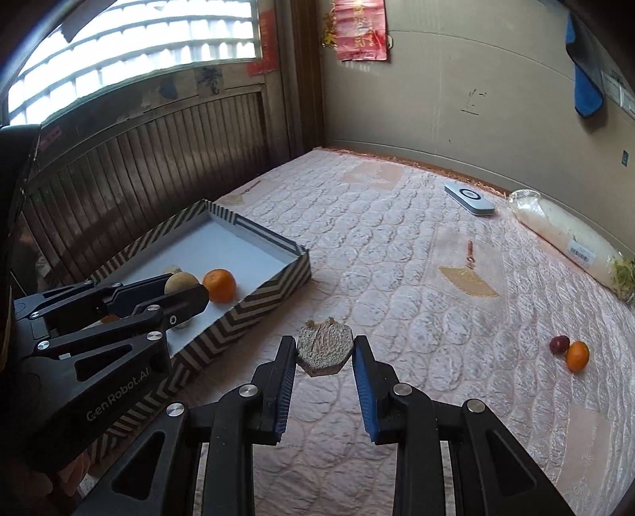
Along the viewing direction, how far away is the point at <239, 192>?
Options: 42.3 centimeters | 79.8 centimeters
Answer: 42.3 centimeters
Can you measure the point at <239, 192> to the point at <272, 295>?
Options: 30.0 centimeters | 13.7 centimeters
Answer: 30.0 centimeters
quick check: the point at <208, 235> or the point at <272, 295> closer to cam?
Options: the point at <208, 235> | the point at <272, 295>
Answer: the point at <272, 295>
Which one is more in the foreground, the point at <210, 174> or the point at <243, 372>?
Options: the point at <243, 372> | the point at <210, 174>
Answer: the point at <243, 372>
